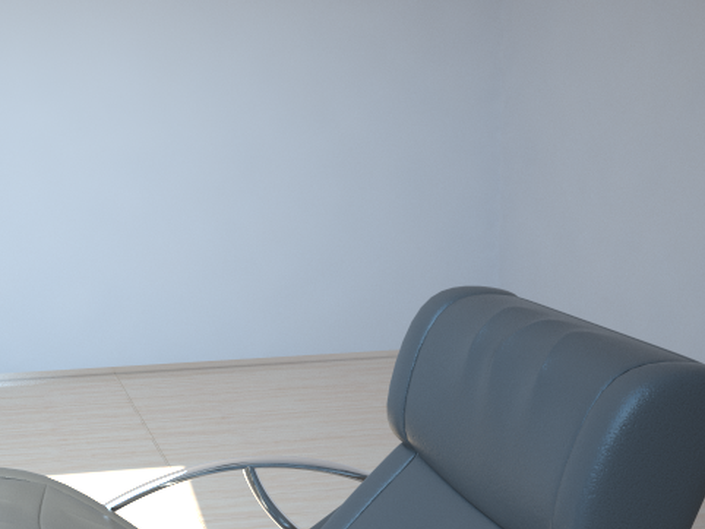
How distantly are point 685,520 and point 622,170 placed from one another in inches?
195

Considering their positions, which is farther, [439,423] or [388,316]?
[388,316]

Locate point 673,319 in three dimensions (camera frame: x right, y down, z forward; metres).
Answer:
(1.43, 0.25, 6.05)

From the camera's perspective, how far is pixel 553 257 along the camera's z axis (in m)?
7.17

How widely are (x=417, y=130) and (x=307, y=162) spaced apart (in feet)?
2.21

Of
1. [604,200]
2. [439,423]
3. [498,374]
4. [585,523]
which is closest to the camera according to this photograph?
[585,523]

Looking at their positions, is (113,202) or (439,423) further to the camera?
(113,202)

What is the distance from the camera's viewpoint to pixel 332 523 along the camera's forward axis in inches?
87.5

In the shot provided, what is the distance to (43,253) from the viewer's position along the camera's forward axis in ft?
23.2

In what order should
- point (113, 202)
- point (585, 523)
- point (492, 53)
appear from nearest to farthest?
point (585, 523)
point (113, 202)
point (492, 53)

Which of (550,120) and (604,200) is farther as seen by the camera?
(550,120)

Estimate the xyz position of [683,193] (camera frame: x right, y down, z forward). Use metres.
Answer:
(1.44, -0.31, 5.94)

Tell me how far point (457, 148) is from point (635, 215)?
161 centimetres

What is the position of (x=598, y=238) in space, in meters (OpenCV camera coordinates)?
(1.22, -0.12, 6.69)

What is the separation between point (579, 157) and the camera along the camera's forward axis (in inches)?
270

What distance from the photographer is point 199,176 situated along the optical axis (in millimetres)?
7269

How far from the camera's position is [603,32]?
6.58m

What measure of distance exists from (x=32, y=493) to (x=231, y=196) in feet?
14.8

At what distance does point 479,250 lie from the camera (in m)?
7.83

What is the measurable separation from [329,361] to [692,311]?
93.6 inches

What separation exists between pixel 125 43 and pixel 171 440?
2.37 meters

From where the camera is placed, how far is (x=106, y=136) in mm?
7083

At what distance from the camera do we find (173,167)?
7216 millimetres
